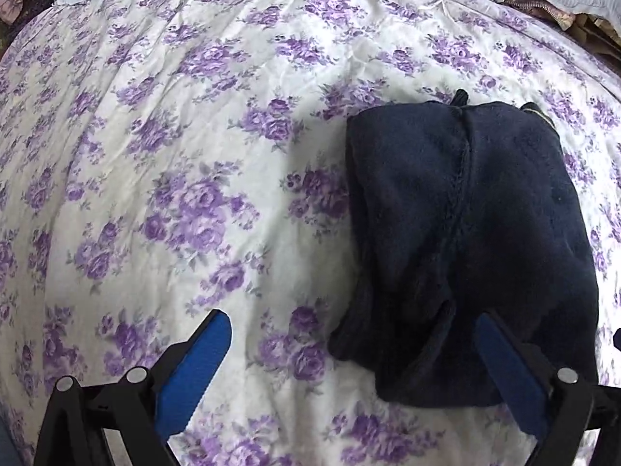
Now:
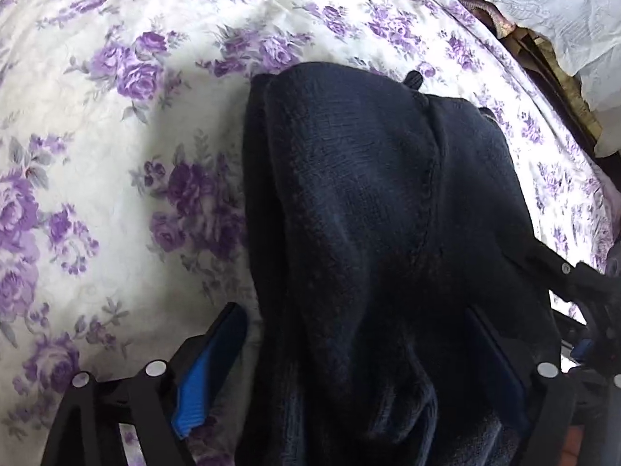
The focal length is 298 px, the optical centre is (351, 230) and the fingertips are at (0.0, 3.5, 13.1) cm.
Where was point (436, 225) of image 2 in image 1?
[467, 190]
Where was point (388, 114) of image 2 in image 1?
[432, 128]
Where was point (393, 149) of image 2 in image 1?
[433, 148]
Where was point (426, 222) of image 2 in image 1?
[458, 190]
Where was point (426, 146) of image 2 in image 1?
[459, 142]
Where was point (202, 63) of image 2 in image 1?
[314, 113]
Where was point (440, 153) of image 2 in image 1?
[470, 144]
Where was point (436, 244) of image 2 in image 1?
[467, 203]
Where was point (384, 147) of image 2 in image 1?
[426, 148]
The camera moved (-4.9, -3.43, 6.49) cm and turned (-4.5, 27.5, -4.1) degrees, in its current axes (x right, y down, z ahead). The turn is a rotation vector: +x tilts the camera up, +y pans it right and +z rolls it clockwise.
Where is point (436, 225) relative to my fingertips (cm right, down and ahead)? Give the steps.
Same point in image 1: (467, 190)
Lens distortion: small
Corrected for the turn = (467, 190) rotated by (4.5, -27.5, 4.1) degrees = (322, 172)
Shift in x = 322 - 436 = -114 px
Pixels from centre = 322 - 351 = -29 px
Depth = (focal length * move right - pixels from centre * move ahead) / shift = (298 * (-4.9) - (-29) * 6.49) / (-114) = (-1460.2 - (-188.21)) / (-114) = -1271.99 / (-114) = 11.2 cm
Right of the camera = (x - centre x) * depth / focal length = (436 - 351) * 11.2 / 298 = 3.2 cm
Down from the camera = (y - centre y) * depth / focal length = (225 - 230) * 11.2 / 298 = -0.2 cm
From the fingertips = (right, down, depth) - fingertips = (3.2, -0.2, 11.2) - (0.0, 3.5, 13.1) = (3.2, -3.7, -1.9) cm
Is that point where the fingertips would close? no
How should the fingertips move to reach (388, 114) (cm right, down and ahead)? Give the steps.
Same point in image 1: (432, 128)
Lens distortion: small
Corrected for the turn = (432, 128) rotated by (4.5, -27.5, 4.1) degrees = (294, 104)
Shift in x = 294 - 388 = -94 px
Pixels from centre = 294 - 351 = -57 px
Depth = (focal length * move right - pixels from centre * move ahead) / shift = (298 * (-4.9) - (-57) * 6.49) / (-94) = (-1460.2 - (-369.93)) / (-94) = -1090.27 / (-94) = 11.6 cm
Right of the camera: about 1.5 cm
Down from the camera: about -4.8 cm
From the fingertips = (right, down, depth) - fingertips = (1.5, -4.8, 11.6) - (0.0, 3.5, 13.1) = (1.5, -8.3, -1.5) cm
Is that point where the fingertips would close? no
